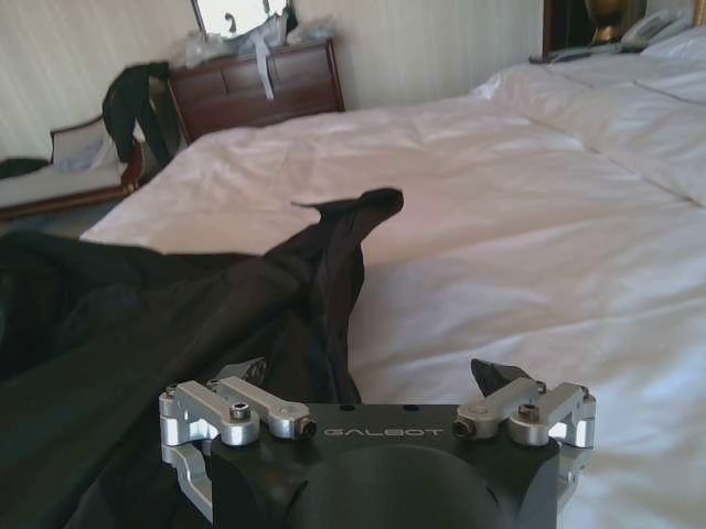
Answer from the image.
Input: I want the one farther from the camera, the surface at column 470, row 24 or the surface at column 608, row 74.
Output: The surface at column 470, row 24.
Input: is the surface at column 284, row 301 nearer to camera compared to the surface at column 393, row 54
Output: Yes.
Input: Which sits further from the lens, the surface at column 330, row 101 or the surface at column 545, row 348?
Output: The surface at column 330, row 101.
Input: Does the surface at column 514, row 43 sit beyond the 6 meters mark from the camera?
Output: No.
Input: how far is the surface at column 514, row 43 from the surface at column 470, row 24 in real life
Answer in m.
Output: 0.38 meters.
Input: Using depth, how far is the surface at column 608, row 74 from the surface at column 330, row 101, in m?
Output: 2.13 meters.
